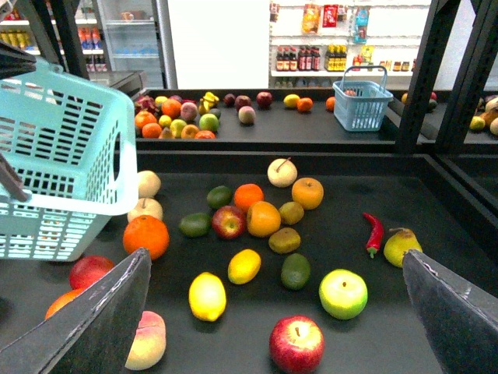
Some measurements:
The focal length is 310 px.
Work out how far the pear is from the camera's viewpoint.
A: 0.95 m
B: 0.65 m
B
For the red chili and the green apple near 342,293, whose distance to the camera is larger?
A: the green apple
B: the red chili
B
Wider than 0.05 m? I mean the green apple near 342,293.
A: No
B: Yes
B
I'd like the distance from the camera to the red apple near 297,344.
A: 0.21 m
B: 0.45 m
B
Distance from the red apple near 297,344 to the green apple near 342,293?
A: 0.49 m
B: 0.14 m
C: 0.93 m
D: 0.26 m
B
